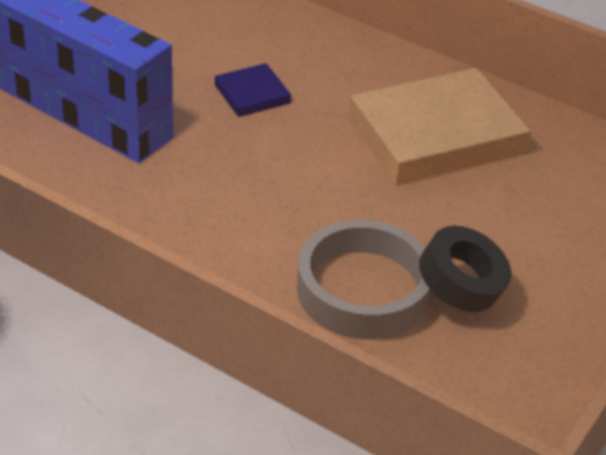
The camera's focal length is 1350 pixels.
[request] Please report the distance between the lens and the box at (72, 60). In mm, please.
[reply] From the lens, the box at (72, 60) is about 987 mm away.
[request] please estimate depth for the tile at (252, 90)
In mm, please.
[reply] The tile at (252, 90) lies at roughly 1067 mm from the camera.
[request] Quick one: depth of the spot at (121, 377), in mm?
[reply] Relative to the camera, the spot at (121, 377) sits at a depth of 856 mm.
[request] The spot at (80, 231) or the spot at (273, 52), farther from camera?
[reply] Depth comparison of the spot at (80, 231) and the spot at (273, 52): the farther is the spot at (273, 52).
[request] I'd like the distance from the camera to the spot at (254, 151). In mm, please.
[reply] The spot at (254, 151) appears at a camera distance of 1025 mm.
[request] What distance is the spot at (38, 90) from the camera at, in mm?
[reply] The spot at (38, 90) sits 1034 mm from the camera.
